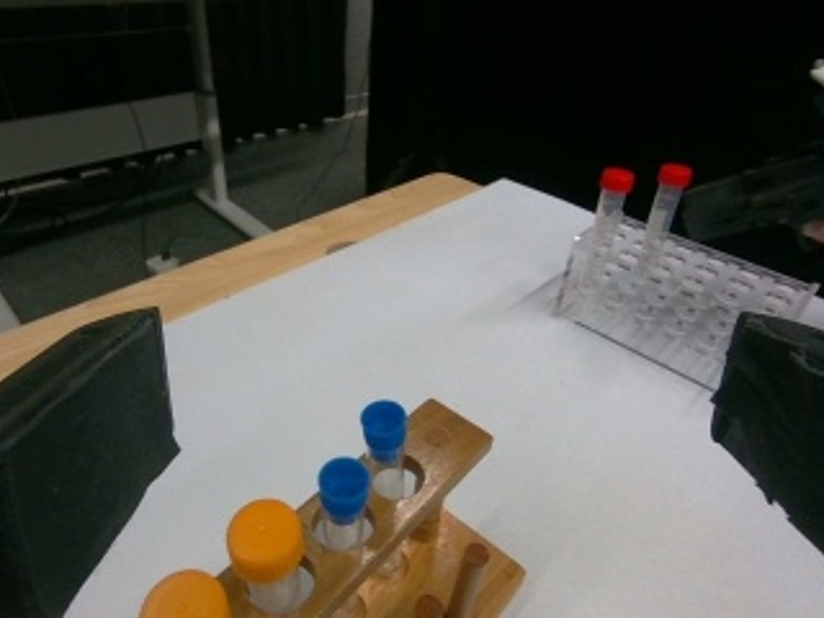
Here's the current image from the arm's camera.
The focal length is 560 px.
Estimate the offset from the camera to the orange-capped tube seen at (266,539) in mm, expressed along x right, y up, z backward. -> (-33, -64, -155)
